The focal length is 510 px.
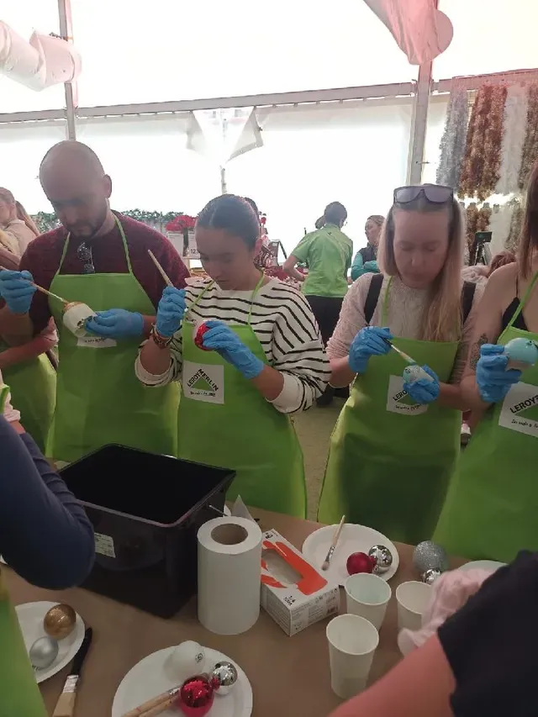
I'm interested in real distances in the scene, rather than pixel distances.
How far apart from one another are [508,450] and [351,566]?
0.57 metres

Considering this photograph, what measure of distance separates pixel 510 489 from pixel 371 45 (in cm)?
495

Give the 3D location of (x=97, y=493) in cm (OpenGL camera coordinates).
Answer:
(-44, -34, -129)

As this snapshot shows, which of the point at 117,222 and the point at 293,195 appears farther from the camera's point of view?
the point at 293,195

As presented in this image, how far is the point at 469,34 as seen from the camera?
4480mm

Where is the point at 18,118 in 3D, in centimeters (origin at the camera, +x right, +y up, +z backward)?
(-311, 298, -625)

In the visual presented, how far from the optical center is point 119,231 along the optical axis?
1.91 meters

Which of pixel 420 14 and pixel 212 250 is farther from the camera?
pixel 420 14

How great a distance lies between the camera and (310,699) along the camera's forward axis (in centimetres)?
87

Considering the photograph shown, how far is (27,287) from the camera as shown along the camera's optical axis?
5.91ft

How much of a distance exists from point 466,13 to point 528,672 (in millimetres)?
5400

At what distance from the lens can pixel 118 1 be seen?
508 cm

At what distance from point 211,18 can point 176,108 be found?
3.07ft

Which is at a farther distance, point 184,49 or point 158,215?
point 158,215

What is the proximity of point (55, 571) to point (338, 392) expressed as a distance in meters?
4.80

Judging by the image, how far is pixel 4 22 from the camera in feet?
11.6

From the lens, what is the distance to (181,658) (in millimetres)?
886

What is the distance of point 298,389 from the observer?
1.59m

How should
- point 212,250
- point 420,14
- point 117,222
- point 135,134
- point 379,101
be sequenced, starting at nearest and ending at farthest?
point 212,250 < point 117,222 < point 420,14 < point 379,101 < point 135,134

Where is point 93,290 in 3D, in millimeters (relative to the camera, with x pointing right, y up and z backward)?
(-656, 255, -1893)

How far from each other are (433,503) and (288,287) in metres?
0.92

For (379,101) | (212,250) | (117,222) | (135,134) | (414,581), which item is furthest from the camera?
(135,134)

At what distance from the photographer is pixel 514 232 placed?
397cm
